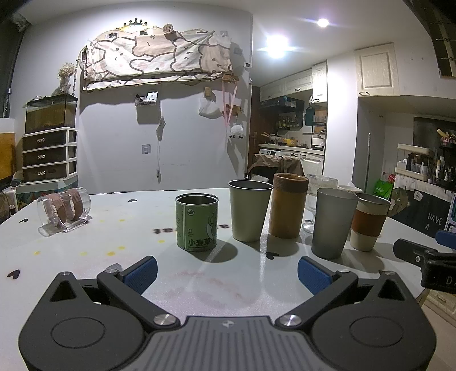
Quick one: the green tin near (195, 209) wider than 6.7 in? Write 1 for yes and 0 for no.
0

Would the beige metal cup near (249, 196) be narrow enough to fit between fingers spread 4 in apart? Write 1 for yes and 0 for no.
1

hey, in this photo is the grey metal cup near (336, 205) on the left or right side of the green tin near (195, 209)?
right

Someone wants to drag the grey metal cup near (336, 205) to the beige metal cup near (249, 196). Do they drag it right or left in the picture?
left

